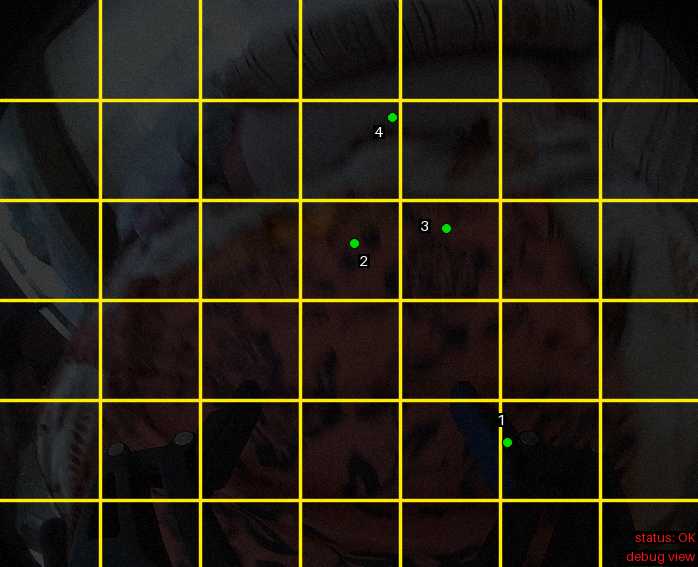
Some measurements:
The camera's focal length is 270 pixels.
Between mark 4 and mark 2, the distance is thirty centimetres.
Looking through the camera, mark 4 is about thirty-five centimetres away.
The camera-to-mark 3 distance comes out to eighteen centimetres.
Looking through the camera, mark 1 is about seven centimetres away.
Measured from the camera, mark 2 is twenty-one centimetres away.
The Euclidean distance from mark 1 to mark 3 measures fifteen centimetres.
